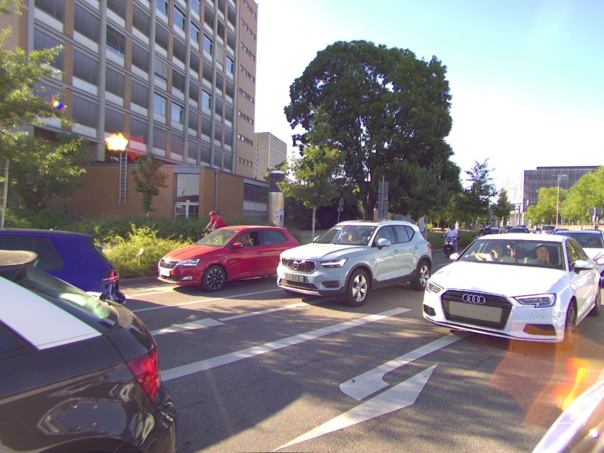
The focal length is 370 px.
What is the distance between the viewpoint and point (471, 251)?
6392 millimetres

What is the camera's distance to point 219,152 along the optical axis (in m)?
54.2

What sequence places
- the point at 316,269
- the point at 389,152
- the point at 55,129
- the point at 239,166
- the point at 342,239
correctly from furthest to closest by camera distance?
the point at 239,166 > the point at 389,152 > the point at 55,129 > the point at 342,239 > the point at 316,269

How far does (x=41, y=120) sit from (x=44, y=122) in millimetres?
80

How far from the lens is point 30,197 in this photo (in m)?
24.4

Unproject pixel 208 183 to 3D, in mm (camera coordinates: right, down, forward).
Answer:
(-6933, -3033, 27293)

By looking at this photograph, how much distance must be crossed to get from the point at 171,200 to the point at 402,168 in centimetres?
1908

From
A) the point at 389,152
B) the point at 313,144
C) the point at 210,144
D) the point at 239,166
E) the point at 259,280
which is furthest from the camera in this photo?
the point at 239,166

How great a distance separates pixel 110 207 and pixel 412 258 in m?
25.9

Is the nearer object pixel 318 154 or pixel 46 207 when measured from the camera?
pixel 318 154

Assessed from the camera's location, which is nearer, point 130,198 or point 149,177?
point 149,177

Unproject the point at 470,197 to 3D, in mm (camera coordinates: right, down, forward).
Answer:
(14851, -2443, 34162)

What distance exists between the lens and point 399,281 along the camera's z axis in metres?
8.39

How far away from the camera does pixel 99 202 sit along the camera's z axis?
2813 cm

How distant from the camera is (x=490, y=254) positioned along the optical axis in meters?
6.80

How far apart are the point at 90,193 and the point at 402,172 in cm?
2540

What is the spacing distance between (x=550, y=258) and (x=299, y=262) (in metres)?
3.93

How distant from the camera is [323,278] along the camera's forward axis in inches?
270

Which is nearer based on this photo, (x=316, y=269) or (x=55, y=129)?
(x=316, y=269)

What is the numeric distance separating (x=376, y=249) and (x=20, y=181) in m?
26.1

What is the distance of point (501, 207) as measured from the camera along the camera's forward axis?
48.7m

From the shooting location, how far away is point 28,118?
8418 millimetres

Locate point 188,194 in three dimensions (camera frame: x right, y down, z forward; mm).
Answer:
(-9139, -2482, 29512)
